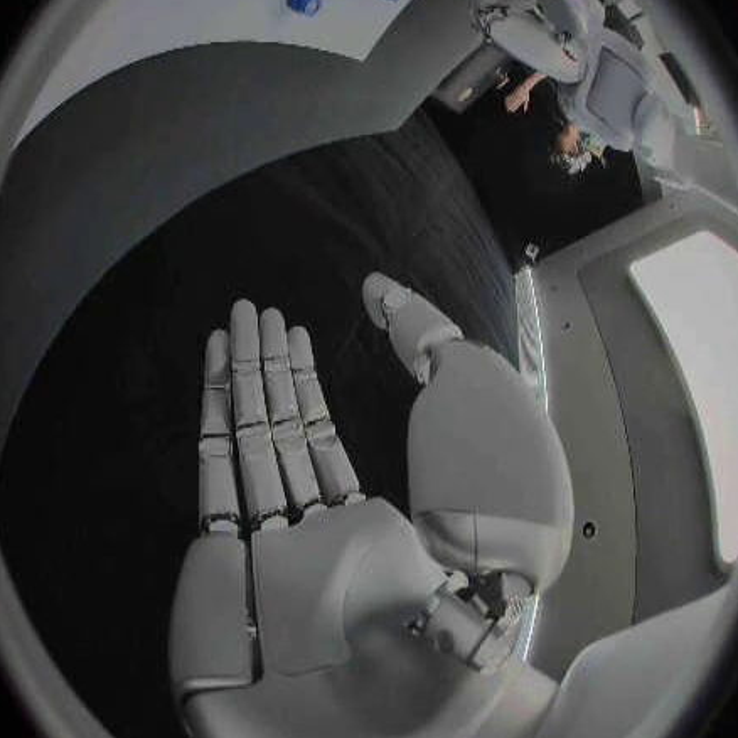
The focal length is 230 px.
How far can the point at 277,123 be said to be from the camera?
0.669 ft

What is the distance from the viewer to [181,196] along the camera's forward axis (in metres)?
0.162

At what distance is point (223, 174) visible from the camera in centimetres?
19.9

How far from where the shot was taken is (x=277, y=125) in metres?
0.206

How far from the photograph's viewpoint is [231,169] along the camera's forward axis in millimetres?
205
